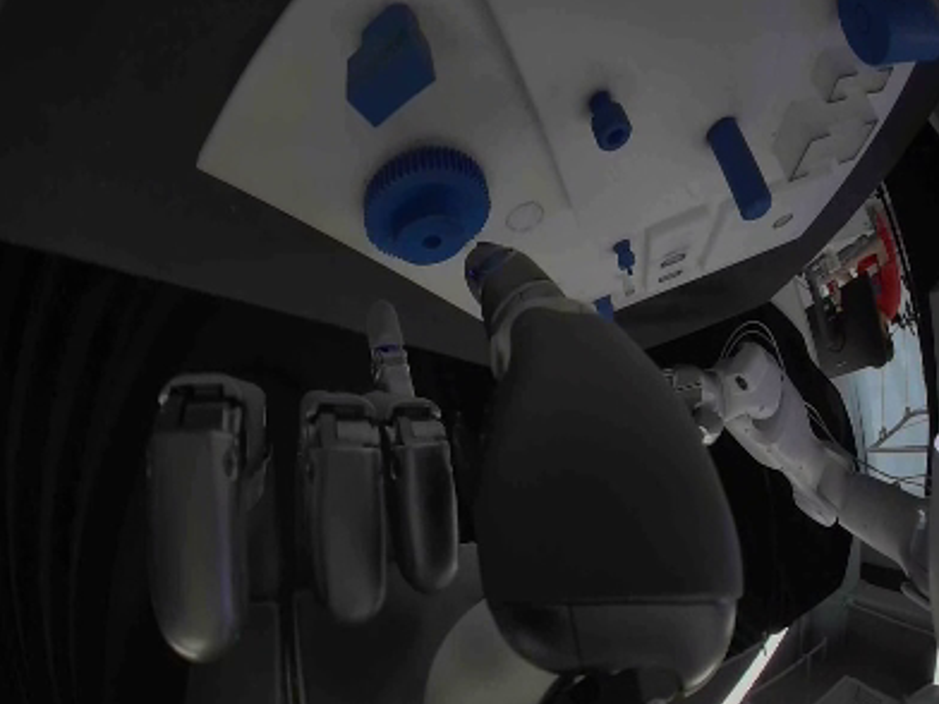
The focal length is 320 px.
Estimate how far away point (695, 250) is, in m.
0.239
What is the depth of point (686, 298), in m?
0.397
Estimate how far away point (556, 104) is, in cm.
9.8
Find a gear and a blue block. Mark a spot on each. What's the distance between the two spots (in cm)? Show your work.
Gear: pixel (427, 204), depth: about 13.0 cm
Blue block: pixel (389, 58), depth: about 6.5 cm
Offset in the image plane: about 0.8 cm
Depth offset = 13.0 - 6.5 = 6.5 cm
Total distance = sqrt(offset in the image plane^2 + depth offset^2) = sqrt(0.8^2 + 6.5^2) = 6.5 cm
